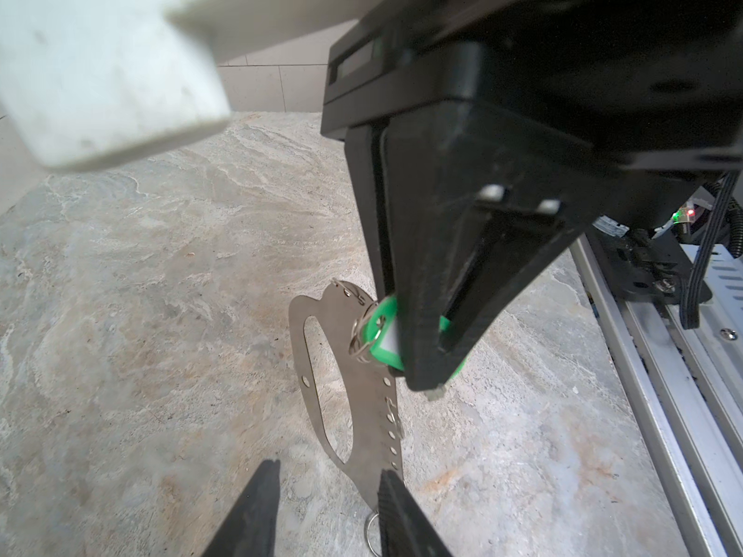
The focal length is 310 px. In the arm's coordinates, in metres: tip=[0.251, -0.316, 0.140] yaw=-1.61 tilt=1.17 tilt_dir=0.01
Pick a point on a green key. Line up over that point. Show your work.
Green key: pixel (379, 332)
Where the gripper would land: (345, 530)
Error right in the picture ≈ 0.020 m
Error up in the picture ≈ 0.033 m
Picture right, in the arm's axes = (cos(yaw), sin(yaw)) = (cos(-1.61), sin(-1.61)) = (-0.039, -0.999)
Picture up, in the arm's axes = (-sin(yaw), cos(yaw)) = (0.999, -0.039)
Move = error right * picture right + error up * picture up = 0.020 * (-0.039, -0.999) + 0.033 * (0.999, -0.039) = (0.032, -0.021) m
New position = tip + move = (0.251, -0.316) + (0.032, -0.021) = (0.283, -0.337) m
Distance to move = sqrt(0.032^2 + (-0.021)^2) = 0.038 m
Already lined up (within 0.02 m)? 0.038 >= 0.02, so no
